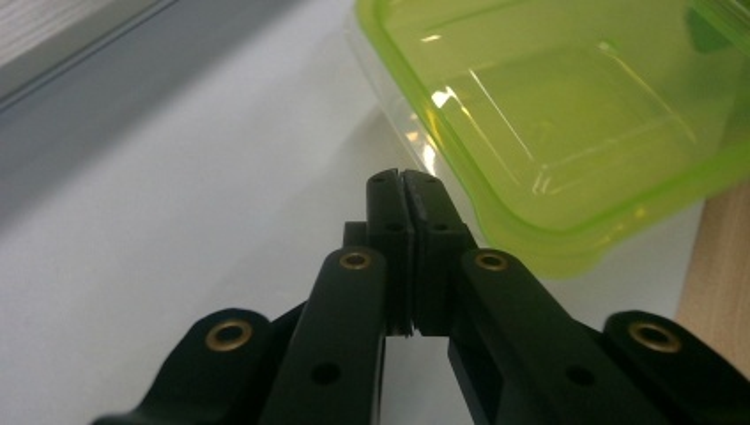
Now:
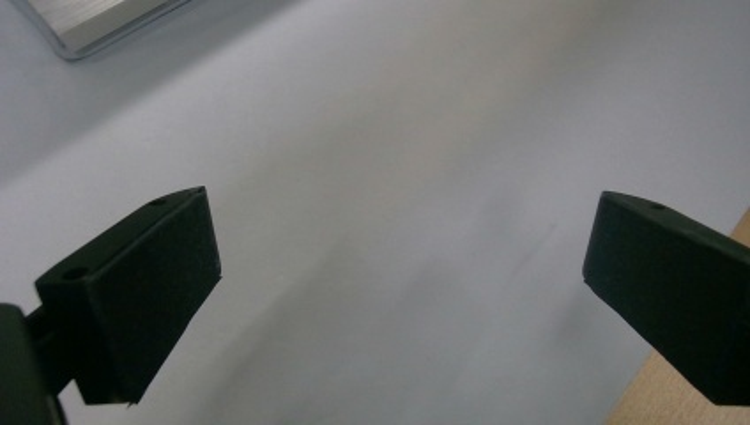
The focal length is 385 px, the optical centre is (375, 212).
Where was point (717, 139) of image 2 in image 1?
[622, 279]
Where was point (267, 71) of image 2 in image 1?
[93, 255]
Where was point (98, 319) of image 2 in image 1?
on the gripper
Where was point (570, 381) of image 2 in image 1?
out of view
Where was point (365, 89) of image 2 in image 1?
[234, 268]
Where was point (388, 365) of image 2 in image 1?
out of view
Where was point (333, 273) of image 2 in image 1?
out of view
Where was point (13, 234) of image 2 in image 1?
out of view
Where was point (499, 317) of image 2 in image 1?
out of view
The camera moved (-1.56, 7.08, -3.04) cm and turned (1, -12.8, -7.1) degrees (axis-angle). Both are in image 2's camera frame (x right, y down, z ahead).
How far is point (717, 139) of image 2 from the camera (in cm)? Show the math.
Same point in image 1: (622, 279)
Lens distortion: small
Corrected for the turn = (622, 279) rotated by (-1, 12.8, 7.1) degrees = (754, 342)
Parallax in y = 342 - 139 = 203 px
Pixels from centre = 342 - 212 = 130 px
Depth = (focal length * move down - pixels from centre * move ahead) / parallax = (385 * 7.08 - 130 * (-3.04)) / 203 = (2725.8 - (-395.2)) / 203 = 3121 / 203 = 15.4 cm
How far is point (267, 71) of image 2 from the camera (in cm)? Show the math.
Same point in image 1: (93, 255)
Lens distortion: small
Corrected for the turn = (93, 255) rotated by (-1, 12.8, 7.1) degrees = (205, 230)
Parallax in y = 230 - 71 = 159 px
Pixels from centre = 230 - 212 = 18 px
Depth = (focal length * move down - pixels from centre * move ahead) / parallax = (385 * 7.08 - 18 * (-3.04)) / 159 = (2725.8 - (-54.72)) / 159 = 2780.52 / 159 = 17.5 cm
